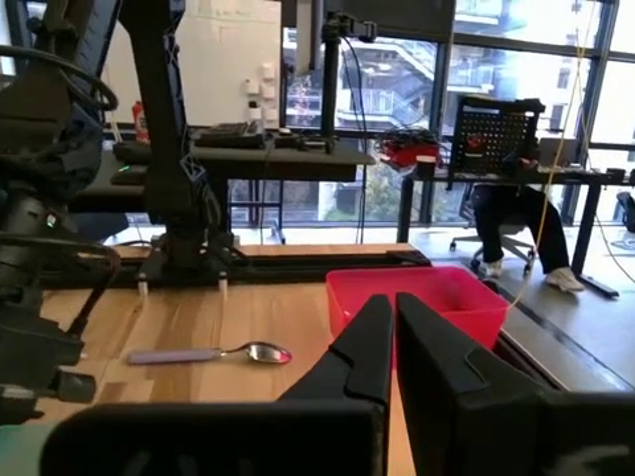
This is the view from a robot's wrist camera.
what depth is the spot at pixel (336, 228) at
In m, please. Round it. Leave out the unit. -> 3.7
How far would I have to move to get from the spot at pixel (336, 228) to the spot at pixel (400, 307) in a straight line? In m, please. Round it. Leave out the unit. -> 3.6
If I'm looking through this camera, how far away is the spot at pixel (263, 89)? In m, please. Round it. Leave out the unit. -> 3.0
Find the distance between the spot at pixel (344, 234) and the camera. In m, please. Round it. Leave out the unit. -> 3.6
is the spot at pixel (544, 343) nearer to camera compared to the spot at pixel (209, 257)
Write 1 for yes and 0 for no. -> 0
Is it the case that the spot at pixel (531, 107) is closer to the camera than the spot at pixel (400, 307)? Write 1 for yes and 0 for no. -> 0
I need the actual distance from the spot at pixel (544, 343) to the spot at pixel (531, 107), not the on-screen one. In m, please. Round it. Leave out the unit. -> 1.2
